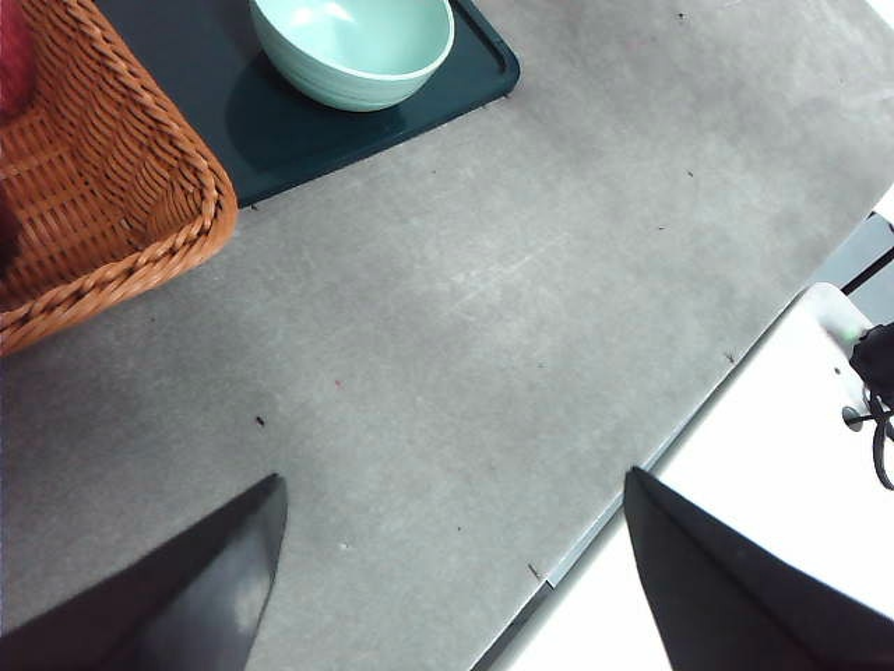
**Question:** Measuring x from the photo's centre, increasing to the right, is the wicker basket at 122,201's horizontal error negative or positive?
A: positive
B: negative
**Answer:** B

**Question:** Is the wicker basket at 122,201 closer to the image's left edge than to its right edge?
A: yes
B: no
**Answer:** A

